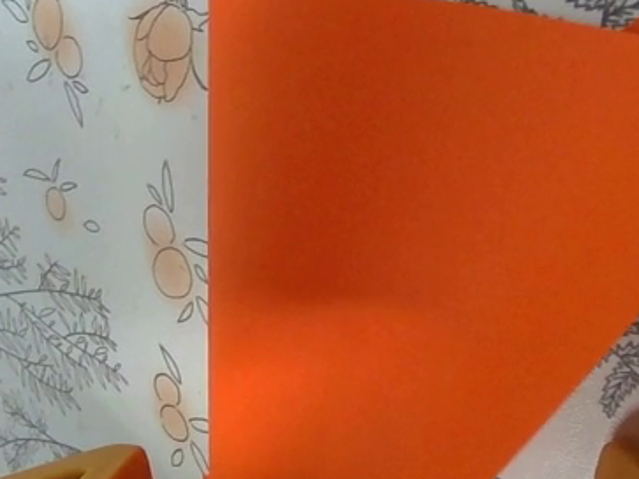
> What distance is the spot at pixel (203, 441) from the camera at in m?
Approx. 0.153 m.
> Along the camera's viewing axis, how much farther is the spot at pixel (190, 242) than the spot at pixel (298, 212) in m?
Approx. 0.027 m.
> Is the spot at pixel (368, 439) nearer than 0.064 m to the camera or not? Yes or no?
No.
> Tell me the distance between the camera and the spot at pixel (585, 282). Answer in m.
Approx. 0.084 m.
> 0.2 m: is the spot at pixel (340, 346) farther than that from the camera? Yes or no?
No.
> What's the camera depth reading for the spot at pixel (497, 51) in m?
Approx. 0.083 m.
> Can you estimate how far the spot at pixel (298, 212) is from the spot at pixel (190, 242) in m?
Approx. 0.035 m.
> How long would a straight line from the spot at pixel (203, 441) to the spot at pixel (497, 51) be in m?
Approx. 0.107 m.
